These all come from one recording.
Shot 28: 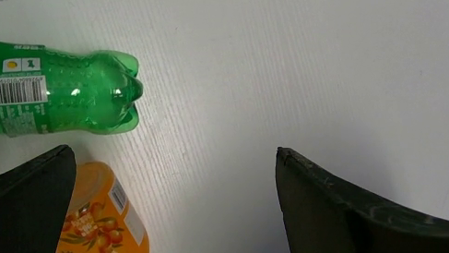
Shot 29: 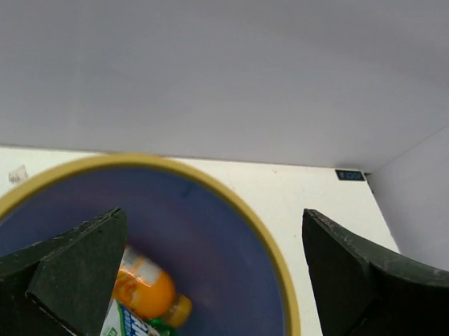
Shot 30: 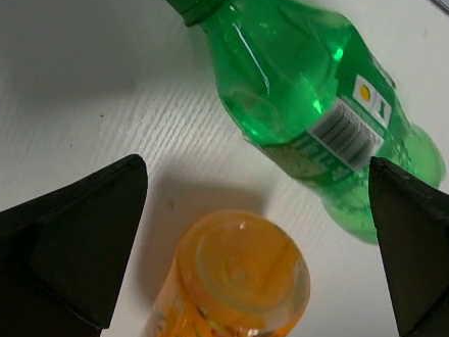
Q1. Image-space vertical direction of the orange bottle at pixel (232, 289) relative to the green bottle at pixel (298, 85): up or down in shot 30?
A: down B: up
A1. A

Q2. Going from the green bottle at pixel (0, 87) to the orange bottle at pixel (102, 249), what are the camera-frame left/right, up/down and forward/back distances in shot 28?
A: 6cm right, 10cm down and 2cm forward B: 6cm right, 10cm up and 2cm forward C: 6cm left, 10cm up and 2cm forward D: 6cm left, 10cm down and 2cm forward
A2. A

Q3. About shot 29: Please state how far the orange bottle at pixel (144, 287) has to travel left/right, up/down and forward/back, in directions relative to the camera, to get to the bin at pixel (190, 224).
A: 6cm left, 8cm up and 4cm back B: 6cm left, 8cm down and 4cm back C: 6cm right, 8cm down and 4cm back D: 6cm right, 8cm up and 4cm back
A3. D

